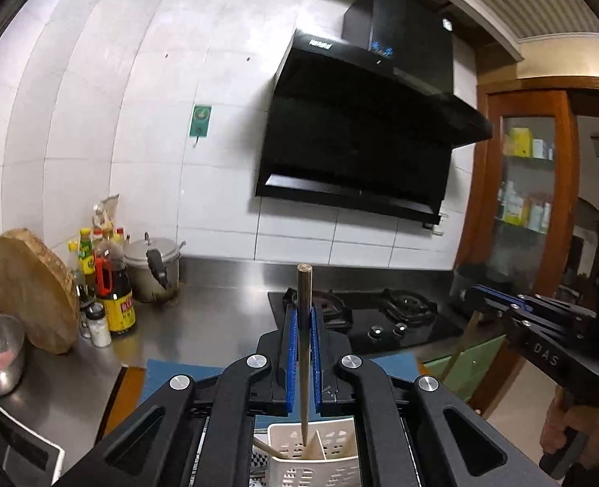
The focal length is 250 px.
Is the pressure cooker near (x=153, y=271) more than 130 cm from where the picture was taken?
No.
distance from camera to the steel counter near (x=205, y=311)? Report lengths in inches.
30.7 in.
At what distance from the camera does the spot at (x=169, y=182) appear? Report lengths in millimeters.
858 mm.
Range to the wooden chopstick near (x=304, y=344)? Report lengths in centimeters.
11.7 cm.
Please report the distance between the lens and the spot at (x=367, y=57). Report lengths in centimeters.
57.7 cm.
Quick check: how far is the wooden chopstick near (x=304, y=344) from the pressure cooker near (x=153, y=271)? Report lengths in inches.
26.8 in.
